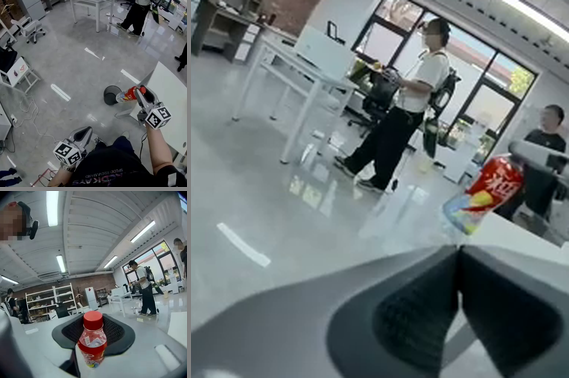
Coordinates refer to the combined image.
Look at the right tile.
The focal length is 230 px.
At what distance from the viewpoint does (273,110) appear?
263.4 cm

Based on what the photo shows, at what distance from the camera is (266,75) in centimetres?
369.1

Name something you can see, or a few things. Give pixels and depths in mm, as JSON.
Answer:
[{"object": "bottle", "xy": [492, 184], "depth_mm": 307}]

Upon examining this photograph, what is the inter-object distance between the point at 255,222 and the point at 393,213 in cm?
115.4

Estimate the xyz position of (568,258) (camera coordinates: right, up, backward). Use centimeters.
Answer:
(74.9, -34.6, -76.0)

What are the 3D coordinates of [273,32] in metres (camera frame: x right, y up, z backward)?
(-1.984, 2.468, -3.358)

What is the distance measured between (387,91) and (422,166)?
1.371 metres

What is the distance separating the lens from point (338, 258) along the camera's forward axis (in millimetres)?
1413

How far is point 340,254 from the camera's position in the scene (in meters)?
1.452

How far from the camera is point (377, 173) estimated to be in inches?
88.54

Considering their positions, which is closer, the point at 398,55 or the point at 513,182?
the point at 513,182

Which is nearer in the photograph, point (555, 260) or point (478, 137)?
point (555, 260)

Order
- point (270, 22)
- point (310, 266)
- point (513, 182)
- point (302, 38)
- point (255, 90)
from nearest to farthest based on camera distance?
point (513, 182) → point (310, 266) → point (302, 38) → point (255, 90) → point (270, 22)

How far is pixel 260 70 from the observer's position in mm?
3734

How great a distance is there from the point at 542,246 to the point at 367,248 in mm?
1097

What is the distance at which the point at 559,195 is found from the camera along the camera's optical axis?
0.259 meters

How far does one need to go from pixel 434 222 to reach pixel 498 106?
297.2 centimetres

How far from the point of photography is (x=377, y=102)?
143.00 inches
